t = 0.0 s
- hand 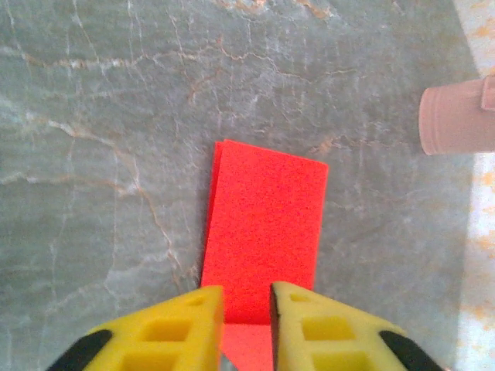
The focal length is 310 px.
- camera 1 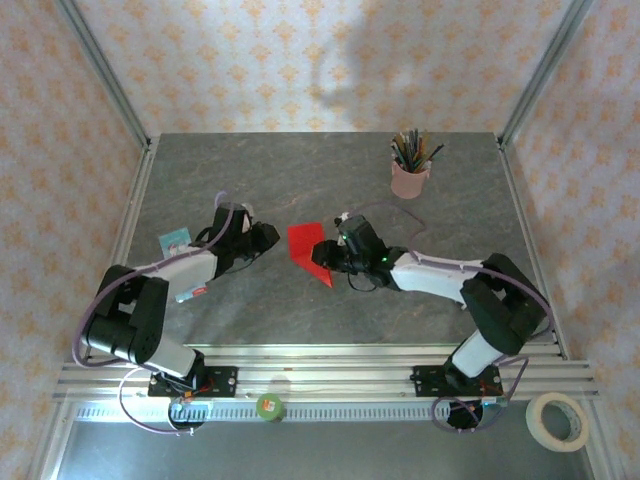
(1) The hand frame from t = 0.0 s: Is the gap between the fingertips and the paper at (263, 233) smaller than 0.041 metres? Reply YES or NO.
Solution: NO
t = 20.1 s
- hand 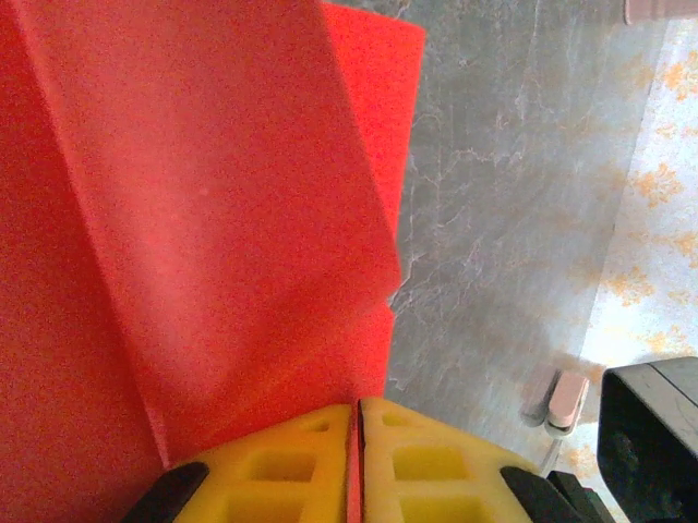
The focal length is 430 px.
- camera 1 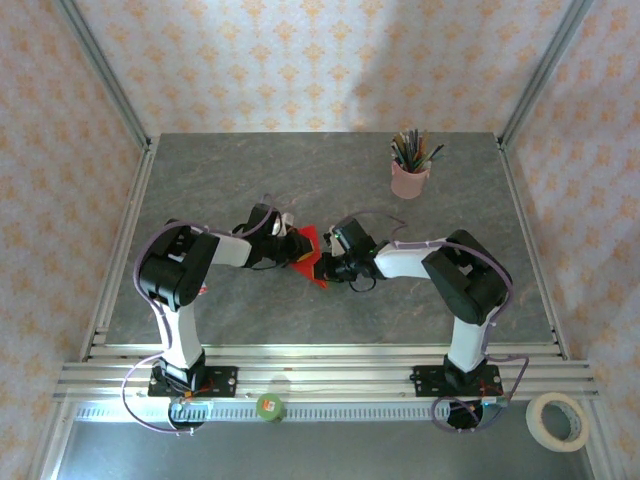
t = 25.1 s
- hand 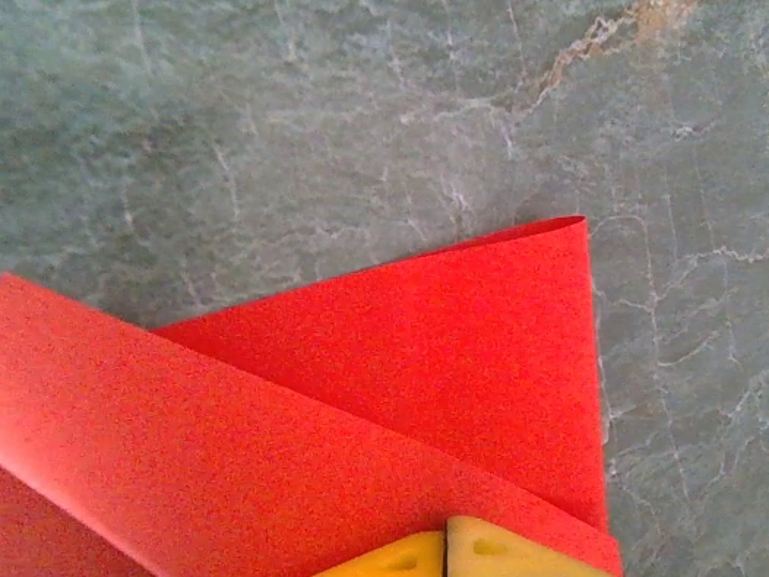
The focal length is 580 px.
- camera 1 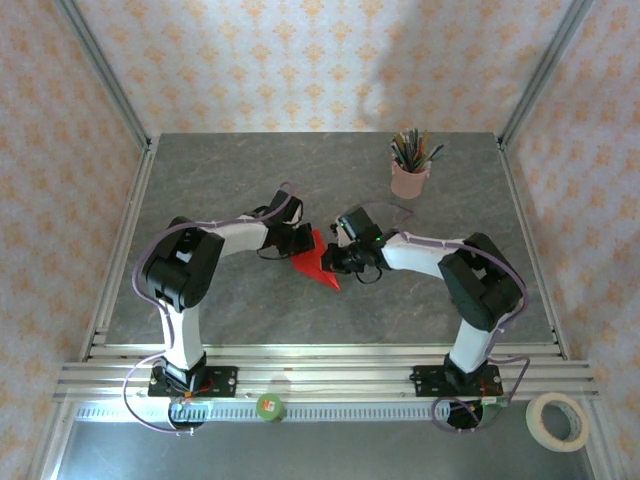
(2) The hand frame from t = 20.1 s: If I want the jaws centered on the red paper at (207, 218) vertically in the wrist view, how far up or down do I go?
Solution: up: 0.051 metres
